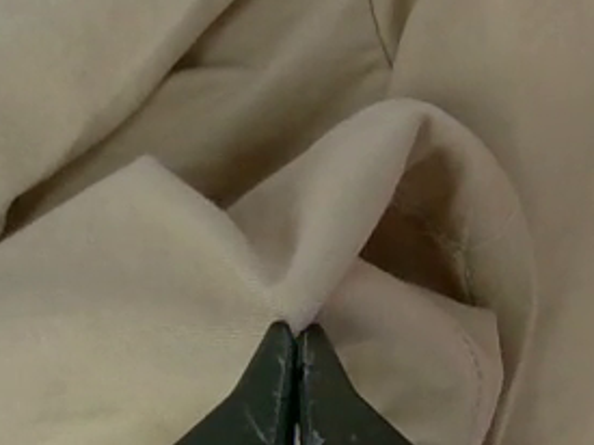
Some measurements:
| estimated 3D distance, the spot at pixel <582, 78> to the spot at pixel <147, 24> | 12.0 centimetres |
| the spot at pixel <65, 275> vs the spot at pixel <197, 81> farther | the spot at pixel <197, 81> |
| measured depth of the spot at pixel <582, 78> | 23.1 centimetres |
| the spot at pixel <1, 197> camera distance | 24.0 centimetres |
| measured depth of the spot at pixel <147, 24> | 23.1 centimetres |
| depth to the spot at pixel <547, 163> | 23.4 centimetres |
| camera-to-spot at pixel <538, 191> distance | 23.5 centimetres |
